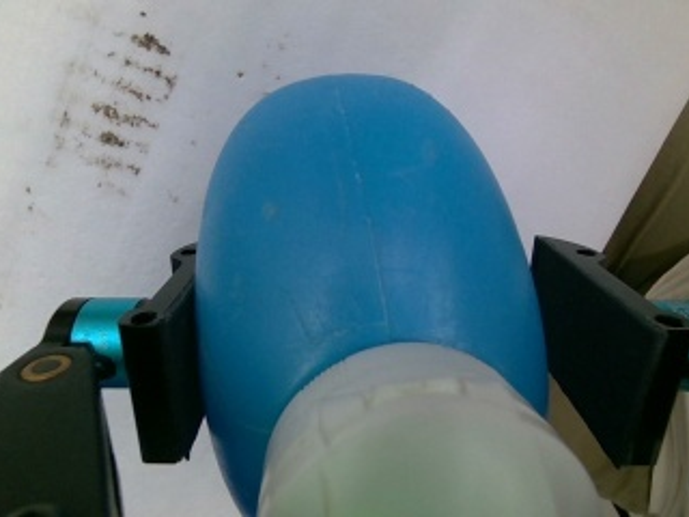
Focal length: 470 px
### What's the distance from my viewpoint to the spot at (x=67, y=156)?
0.207 m

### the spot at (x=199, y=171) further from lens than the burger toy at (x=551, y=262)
no burger toy in this image

### Locate the blue bottle with one point.
(x=358, y=248)

